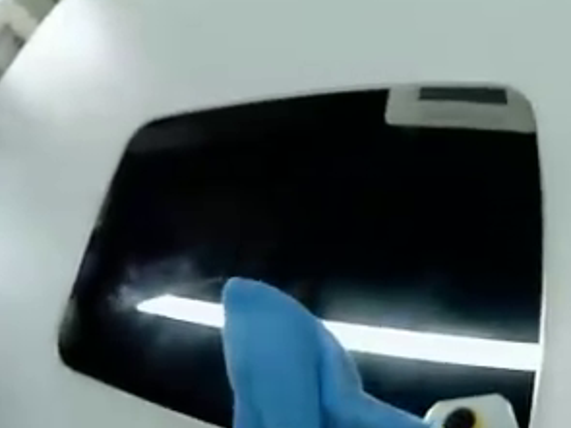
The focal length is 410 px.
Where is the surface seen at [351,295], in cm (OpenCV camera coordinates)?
(2.4, 2.9, 14.4)

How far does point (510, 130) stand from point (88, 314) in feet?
0.726

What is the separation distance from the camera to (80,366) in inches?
7.16

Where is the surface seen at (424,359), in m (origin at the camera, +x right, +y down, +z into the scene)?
(0.046, 0.046, 0.122)

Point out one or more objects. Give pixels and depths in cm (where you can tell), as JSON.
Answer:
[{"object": "mirror", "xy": [318, 206]}, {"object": "cloth", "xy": [289, 372], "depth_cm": 11.2}]

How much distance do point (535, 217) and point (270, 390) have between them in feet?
0.354

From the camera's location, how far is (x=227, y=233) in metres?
0.181

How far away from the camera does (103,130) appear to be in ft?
0.948

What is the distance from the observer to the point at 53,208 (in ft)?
0.894

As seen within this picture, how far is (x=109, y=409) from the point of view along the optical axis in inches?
6.62

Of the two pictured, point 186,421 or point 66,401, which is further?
point 66,401

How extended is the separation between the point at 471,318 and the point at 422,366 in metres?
0.023

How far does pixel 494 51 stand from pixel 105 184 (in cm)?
24.4

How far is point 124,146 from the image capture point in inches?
10.37

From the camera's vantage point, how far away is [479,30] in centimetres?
18.9

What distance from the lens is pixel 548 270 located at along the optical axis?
12.3 cm

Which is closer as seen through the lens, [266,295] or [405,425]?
[405,425]
